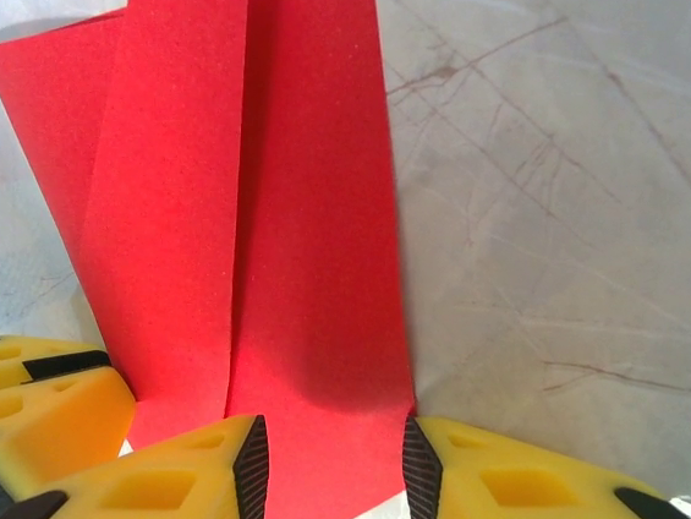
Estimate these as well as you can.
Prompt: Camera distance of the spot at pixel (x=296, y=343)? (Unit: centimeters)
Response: 9.6

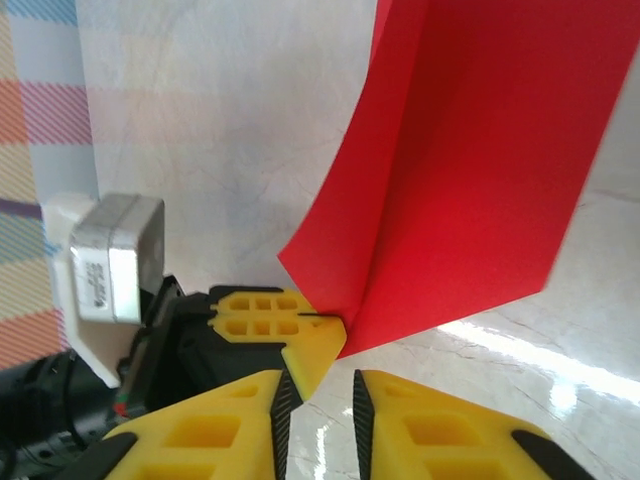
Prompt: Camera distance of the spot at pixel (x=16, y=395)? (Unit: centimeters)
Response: 18.3

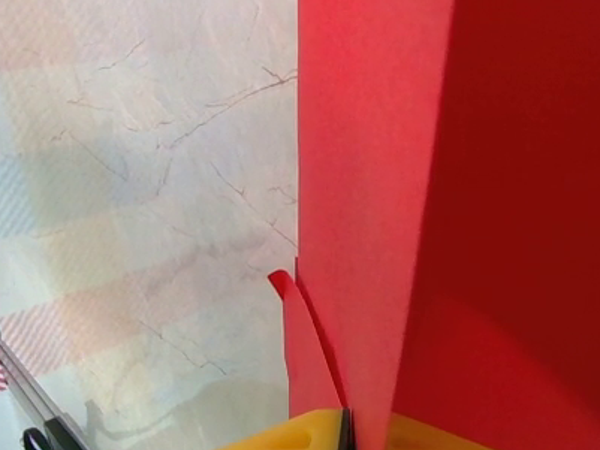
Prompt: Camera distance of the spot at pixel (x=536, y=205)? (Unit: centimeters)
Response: 7.6

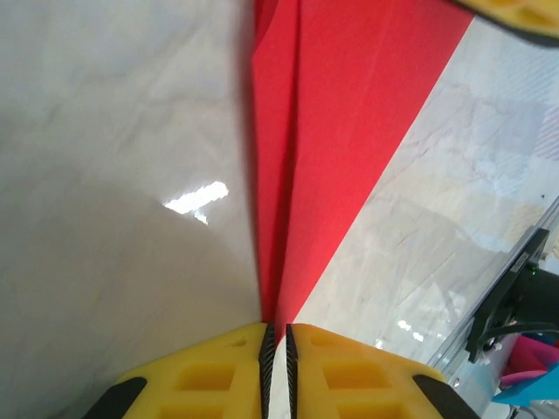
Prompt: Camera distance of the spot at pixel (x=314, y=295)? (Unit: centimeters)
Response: 10.4

